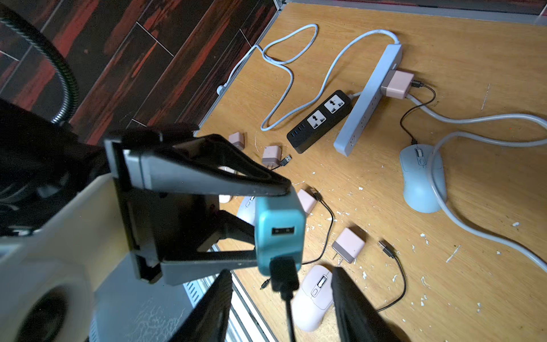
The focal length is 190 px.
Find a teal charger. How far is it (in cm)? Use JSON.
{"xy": [279, 228], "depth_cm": 10.2}
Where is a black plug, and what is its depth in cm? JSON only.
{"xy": [284, 275], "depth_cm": 9.8}
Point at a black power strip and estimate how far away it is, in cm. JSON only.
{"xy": [319, 121], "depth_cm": 43.3}
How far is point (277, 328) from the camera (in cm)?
36.7
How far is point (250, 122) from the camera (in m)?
0.579
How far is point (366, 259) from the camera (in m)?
0.338
